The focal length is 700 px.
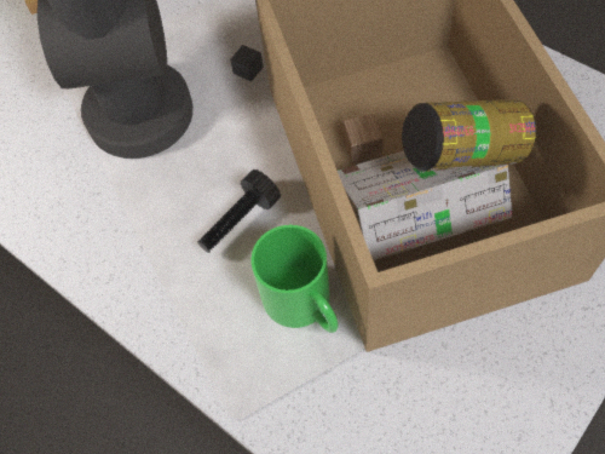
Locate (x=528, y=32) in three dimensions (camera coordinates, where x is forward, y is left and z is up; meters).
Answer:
(0.728, -0.235, 0.203)

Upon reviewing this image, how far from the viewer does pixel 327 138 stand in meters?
0.884

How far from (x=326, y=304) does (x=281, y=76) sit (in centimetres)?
25.6

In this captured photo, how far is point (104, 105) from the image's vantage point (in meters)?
0.854

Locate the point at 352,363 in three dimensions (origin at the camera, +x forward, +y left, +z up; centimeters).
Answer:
(74.8, -5.4, -14.6)

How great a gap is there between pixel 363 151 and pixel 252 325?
9.77 inches

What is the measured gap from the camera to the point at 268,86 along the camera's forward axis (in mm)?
935

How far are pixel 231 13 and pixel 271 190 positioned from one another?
33.3cm

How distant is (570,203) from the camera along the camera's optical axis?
2.412 feet

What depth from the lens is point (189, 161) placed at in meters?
0.885

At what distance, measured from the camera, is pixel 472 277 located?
0.654 m

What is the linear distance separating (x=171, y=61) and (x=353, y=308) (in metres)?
0.453

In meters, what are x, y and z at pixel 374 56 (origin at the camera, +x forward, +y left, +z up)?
(0.915, -0.094, 0.223)

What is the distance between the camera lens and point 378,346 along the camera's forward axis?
746 millimetres

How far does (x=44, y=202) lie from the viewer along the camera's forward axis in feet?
2.861

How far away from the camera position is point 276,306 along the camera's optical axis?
0.725 metres
